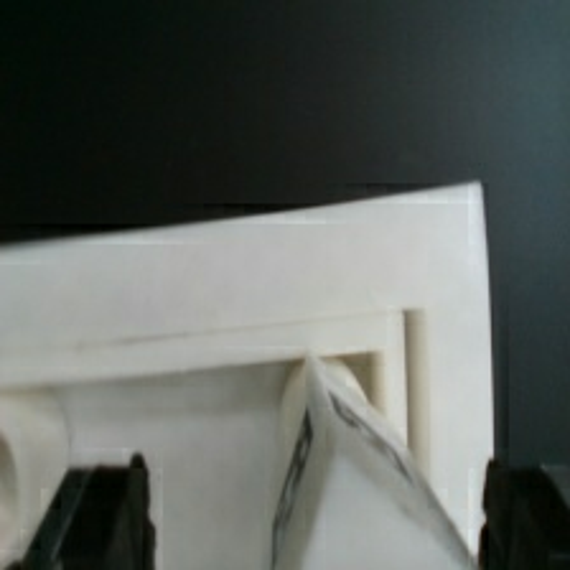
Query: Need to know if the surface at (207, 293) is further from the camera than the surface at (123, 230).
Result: No
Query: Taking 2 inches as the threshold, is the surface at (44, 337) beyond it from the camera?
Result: Yes
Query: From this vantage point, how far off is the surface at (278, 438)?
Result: 6.0 inches
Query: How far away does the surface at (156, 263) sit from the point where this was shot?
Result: 4.9 inches
